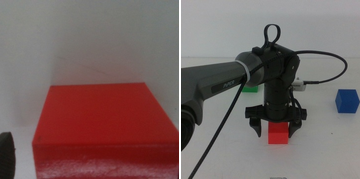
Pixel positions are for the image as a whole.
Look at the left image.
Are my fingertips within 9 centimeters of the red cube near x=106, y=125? Yes.
